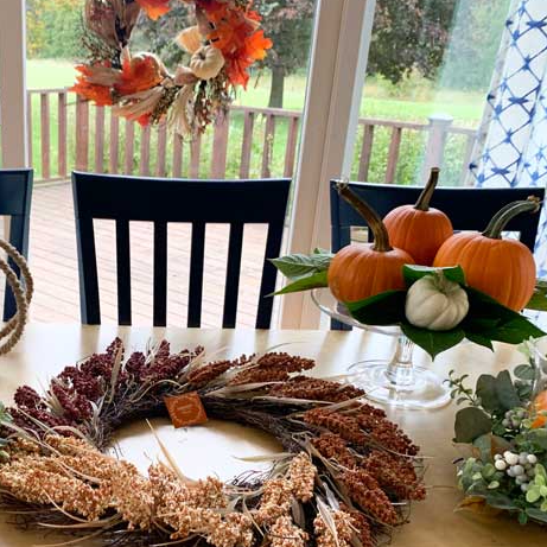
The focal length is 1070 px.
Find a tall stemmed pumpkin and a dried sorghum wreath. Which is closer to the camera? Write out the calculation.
Tall stemmed pumpkin: pixel (366, 259), depth ≈ 144.1 cm
Dried sorghum wreath: pixel (212, 514), depth ≈ 113.5 cm
Comparison: 113.5 < 144.1
Closer to the camera: dried sorghum wreath
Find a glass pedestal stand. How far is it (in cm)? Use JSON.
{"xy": [388, 371], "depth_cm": 162.1}
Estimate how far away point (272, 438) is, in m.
1.437
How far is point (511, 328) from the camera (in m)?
1.374
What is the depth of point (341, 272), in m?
1.460
